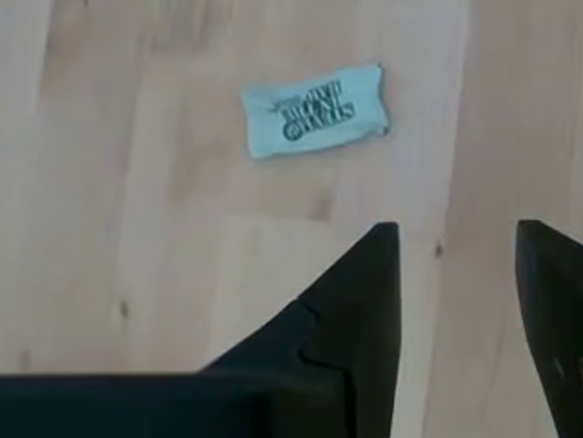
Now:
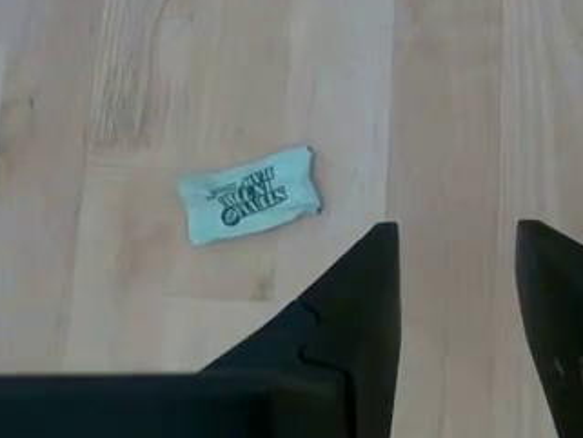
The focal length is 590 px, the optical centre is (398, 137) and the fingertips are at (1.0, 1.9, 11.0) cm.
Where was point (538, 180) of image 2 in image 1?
out of view
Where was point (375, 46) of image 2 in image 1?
out of view
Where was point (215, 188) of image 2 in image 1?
[279, 100]
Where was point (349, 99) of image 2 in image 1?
[425, 17]
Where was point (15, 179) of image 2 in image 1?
[67, 78]
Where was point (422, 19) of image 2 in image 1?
out of view
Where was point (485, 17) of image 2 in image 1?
out of view
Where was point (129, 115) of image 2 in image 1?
[189, 19]
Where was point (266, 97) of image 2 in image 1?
[336, 9]
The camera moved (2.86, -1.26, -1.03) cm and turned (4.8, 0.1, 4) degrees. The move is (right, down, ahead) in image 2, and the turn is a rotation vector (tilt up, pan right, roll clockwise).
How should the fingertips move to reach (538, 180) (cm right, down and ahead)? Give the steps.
Same point in image 1: out of view, so can't triangulate
Depth ≈ 23.8 cm
Right of the camera = (x - centre x) × depth / focal length = (538 - 398) × 23.8 / 590 = 5.6 cm
Down from the camera = (y - centre y) × depth / focal length = (180 - 137) × 23.8 / 590 = 1.7 cm
Offset = (right, down, depth) - fingertips = (5.6, 1.7, 23.8) - (1.0, 1.9, 11.0) = (4.6, -0.2, 12.8) cm
Between the fingers? no
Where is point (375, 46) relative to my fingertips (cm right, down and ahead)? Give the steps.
Same point in image 1: out of view, so can't triangulate
Depth ≈ 25.4 cm
Right of the camera = (x - centre x) × depth / focal length = (375 - 398) × 25.4 / 590 = -1.0 cm
Down from the camera = (y - centre y) × depth / focal length = (46 - 137) × 25.4 / 590 = -3.9 cm
Offset = (right, down, depth) - fingertips = (-1.0, -3.9, 25.4) - (1.0, 1.9, 11.0) = (-2.0, -5.8, 14.4) cm
Between the fingers? no
